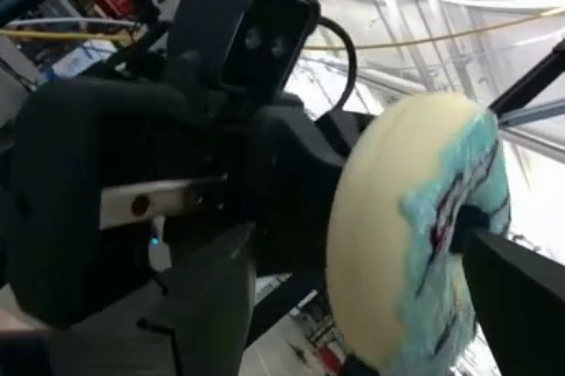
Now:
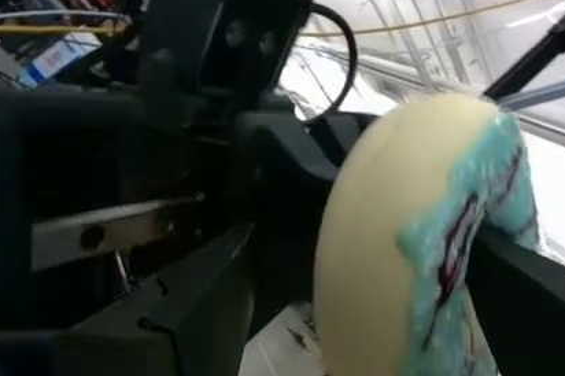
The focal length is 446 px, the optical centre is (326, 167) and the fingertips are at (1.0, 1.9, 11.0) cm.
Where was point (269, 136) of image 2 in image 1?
[285, 127]
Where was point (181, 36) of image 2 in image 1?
[205, 40]
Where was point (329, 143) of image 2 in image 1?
[335, 138]
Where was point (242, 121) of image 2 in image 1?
[262, 113]
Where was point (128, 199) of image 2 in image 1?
[165, 176]
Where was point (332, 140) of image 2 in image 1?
[337, 135]
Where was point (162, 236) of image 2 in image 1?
[191, 209]
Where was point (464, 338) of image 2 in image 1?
[448, 289]
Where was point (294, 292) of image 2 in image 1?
[305, 261]
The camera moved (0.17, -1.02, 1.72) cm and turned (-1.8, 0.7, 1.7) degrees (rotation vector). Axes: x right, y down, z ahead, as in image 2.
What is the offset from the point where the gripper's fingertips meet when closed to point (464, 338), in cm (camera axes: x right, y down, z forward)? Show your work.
Same point in image 1: (448, 289)
Lens distortion: small
With the camera's turn undone = (448, 289) rotated by (1.8, -0.7, -1.7) degrees = (445, 270)
Parallax in y = 270 - 338 = -68 px
Pixels from centre = 270 - 167 = 103 px
Depth = (focal length * move down - pixels from centre * move ahead) / parallax = (446 * (-1.02) - 103 * 1.72) / (-68) = (-454.92 - 177.16) / (-68) = -632.08 / (-68) = 9.3 cm
Right of the camera = (x - centre x) * depth / focal length = (464 - 326) * 9.3 / 446 = 2.9 cm
Down from the camera = (y - centre y) * depth / focal length = (338 - 167) * 9.3 / 446 = 3.6 cm
Offset = (right, down, depth) - fingertips = (2.9, 3.6, 9.3) - (1.0, 1.9, 11.0) = (1.9, 1.7, -1.7) cm
Between the fingers? maybe
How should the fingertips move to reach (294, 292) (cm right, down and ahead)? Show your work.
Same point in image 1: (305, 261)
Lens distortion: small
With the camera's turn undone = (305, 261) rotated by (1.8, -0.7, -1.7) degrees = (302, 247)
Parallax in y = 247 - 292 = -45 px
Pixels from centre = 247 - 167 = 80 px
Depth = (focal length * move down - pixels from centre * move ahead) / parallax = (446 * (-1.02) - 80 * 1.72) / (-45) = (-454.92 - 137.6) / (-45) = -592.52 / (-45) = 13.2 cm
Right of the camera = (x - centre x) * depth / focal length = (294 - 326) * 13.2 / 446 = -0.9 cm
Down from the camera = (y - centre y) * depth / focal length = (292 - 167) * 13.2 / 446 = 3.7 cm
Offset = (right, down, depth) - fingertips = (-0.9, 3.7, 13.2) - (1.0, 1.9, 11.0) = (-1.9, 1.8, 2.2) cm
Between the fingers? no
